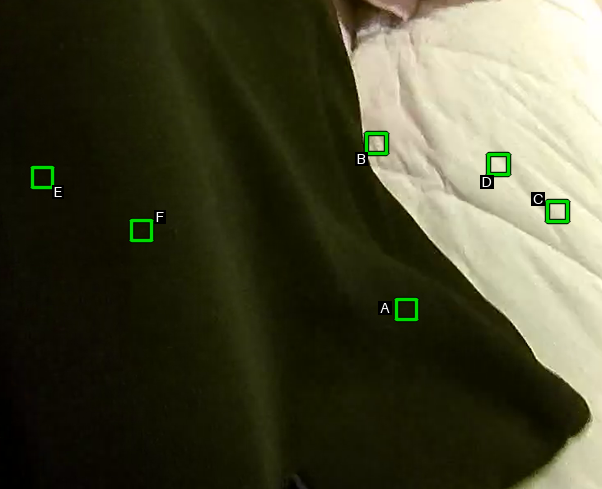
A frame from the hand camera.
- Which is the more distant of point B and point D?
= point B
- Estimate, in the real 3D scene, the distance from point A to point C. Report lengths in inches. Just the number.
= 6.3
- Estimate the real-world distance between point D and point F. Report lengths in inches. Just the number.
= 11.9
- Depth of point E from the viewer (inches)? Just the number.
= 3.7
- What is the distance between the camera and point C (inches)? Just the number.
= 12.5
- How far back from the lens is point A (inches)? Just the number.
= 8.1
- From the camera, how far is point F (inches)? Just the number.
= 3.8
